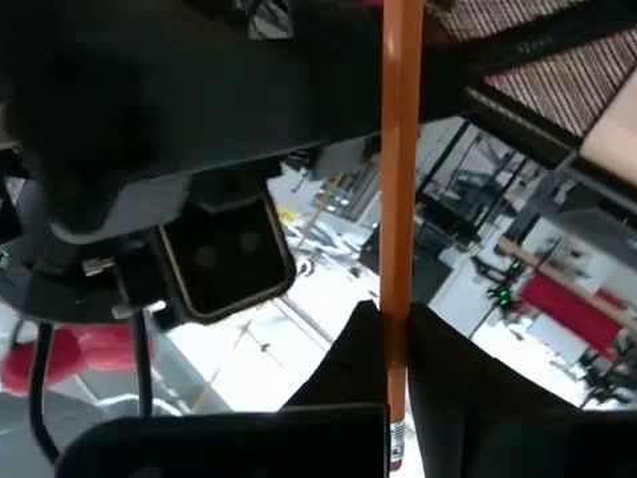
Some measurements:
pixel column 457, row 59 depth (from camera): 208 mm
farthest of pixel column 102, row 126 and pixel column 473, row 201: Pixel column 473, row 201
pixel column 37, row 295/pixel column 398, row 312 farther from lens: Pixel column 37, row 295
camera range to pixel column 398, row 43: 88 mm
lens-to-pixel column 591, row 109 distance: 203 mm
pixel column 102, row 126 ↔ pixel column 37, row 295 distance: 128 mm
